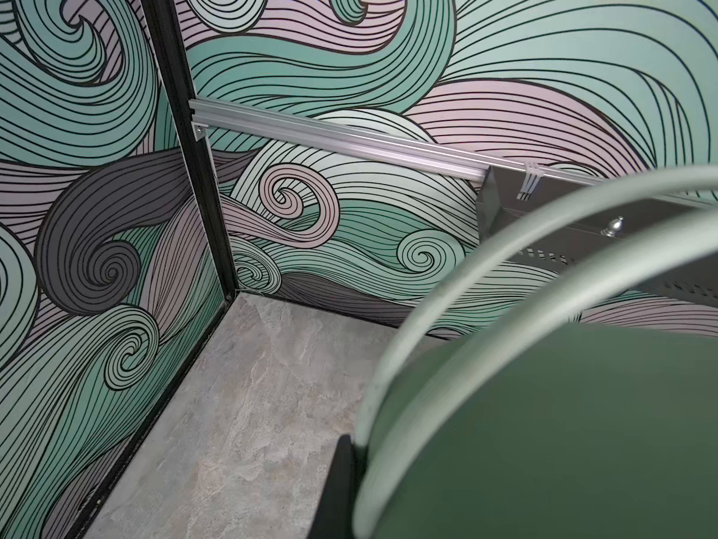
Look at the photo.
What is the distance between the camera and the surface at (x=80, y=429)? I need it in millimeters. Roughly 437 mm.
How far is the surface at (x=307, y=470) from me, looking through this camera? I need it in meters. Roughly 0.490 m.
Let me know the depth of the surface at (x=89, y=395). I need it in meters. Roughly 0.442 m.
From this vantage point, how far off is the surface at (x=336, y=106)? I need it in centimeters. Roughly 47.1 cm.
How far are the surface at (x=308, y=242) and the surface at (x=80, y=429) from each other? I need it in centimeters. Roughly 45.8 cm.
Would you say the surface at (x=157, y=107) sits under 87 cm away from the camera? Yes.
